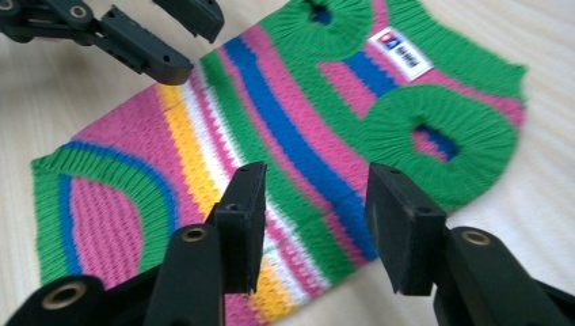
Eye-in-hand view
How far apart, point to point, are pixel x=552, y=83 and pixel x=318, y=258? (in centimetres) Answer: It comes to 14.8 cm.
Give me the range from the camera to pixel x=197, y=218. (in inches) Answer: The camera is 6.2 in from pixel x=197, y=218.
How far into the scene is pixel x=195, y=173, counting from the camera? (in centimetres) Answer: Estimated at 16.8 cm.
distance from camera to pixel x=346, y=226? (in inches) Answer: I'd say 5.4 in.
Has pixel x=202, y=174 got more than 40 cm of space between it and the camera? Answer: no
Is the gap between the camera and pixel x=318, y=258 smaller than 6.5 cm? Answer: no
